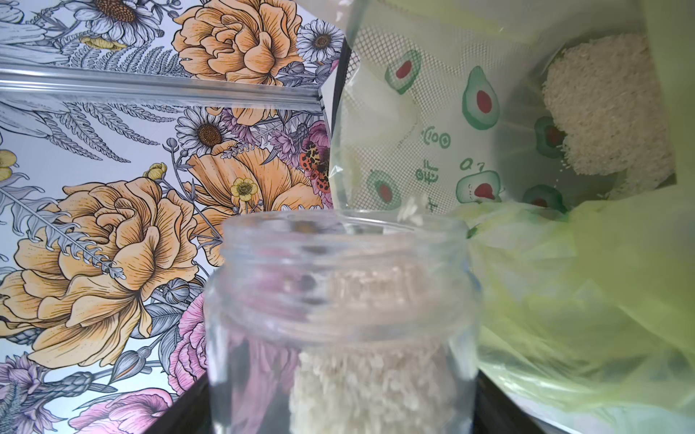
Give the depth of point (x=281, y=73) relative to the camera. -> Roughly 60.2cm from the viewpoint.
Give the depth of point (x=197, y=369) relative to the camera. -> Roughly 52.4cm from the viewpoint.
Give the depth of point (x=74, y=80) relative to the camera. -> Roughly 44.6cm from the viewpoint.
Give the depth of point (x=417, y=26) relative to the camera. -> Roughly 18.2cm from the viewpoint.
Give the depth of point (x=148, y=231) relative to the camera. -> Roughly 50.3cm from the viewpoint.
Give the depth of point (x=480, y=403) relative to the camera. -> Roughly 7.4cm from the viewpoint.
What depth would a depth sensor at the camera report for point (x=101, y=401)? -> Roughly 44.8cm.
